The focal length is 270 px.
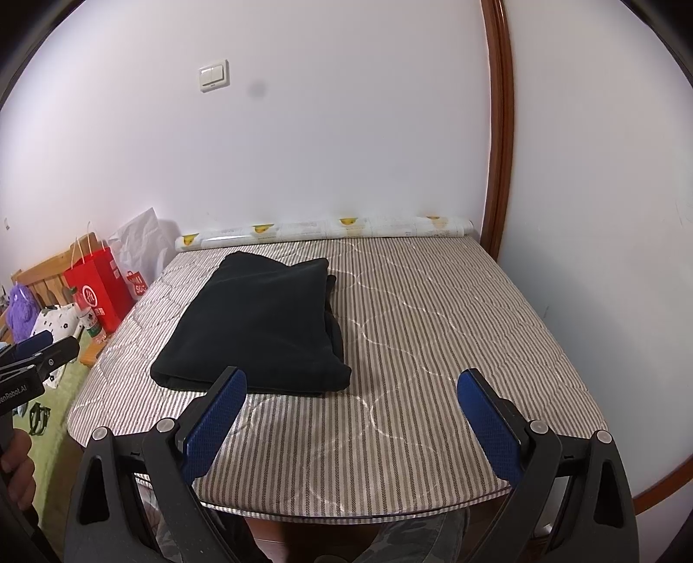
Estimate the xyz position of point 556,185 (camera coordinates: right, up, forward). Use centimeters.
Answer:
(45.1, 24.3, 42.8)

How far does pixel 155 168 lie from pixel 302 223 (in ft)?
1.731

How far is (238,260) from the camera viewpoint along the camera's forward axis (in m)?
0.541

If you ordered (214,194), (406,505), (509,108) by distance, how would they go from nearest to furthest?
(406,505)
(509,108)
(214,194)

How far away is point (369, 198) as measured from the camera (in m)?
0.710

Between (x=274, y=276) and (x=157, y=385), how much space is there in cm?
27.8

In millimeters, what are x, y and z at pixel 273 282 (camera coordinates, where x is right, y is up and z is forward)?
(-131, 23, 435)

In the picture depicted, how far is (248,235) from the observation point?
69.8 cm

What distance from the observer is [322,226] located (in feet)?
2.314

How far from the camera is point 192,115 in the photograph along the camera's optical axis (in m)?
0.533

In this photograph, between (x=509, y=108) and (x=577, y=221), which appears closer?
(x=577, y=221)

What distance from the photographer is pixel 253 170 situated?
651 millimetres

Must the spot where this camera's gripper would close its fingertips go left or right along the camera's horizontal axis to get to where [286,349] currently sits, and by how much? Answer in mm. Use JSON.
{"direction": "left", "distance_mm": 81}

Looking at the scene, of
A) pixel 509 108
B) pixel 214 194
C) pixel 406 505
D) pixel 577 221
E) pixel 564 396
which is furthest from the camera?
pixel 214 194

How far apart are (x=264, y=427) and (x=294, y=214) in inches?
23.35

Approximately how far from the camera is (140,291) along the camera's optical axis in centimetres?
68.8

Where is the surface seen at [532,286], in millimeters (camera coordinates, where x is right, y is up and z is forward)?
(460, 22, 574)

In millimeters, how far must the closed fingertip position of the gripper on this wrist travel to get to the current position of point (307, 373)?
182

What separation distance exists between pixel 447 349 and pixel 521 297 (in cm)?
23.4

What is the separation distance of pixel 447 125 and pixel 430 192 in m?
0.205

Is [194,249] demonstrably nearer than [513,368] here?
No

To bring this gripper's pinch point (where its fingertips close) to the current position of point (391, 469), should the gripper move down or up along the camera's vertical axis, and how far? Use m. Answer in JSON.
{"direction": "down", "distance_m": 0.149}

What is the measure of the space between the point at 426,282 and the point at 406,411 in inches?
11.60

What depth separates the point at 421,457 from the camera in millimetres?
250

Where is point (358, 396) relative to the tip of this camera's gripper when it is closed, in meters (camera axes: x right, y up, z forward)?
(0.008, -0.091, 0.195)

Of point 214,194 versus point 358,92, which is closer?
point 358,92

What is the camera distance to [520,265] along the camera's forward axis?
62.1 cm
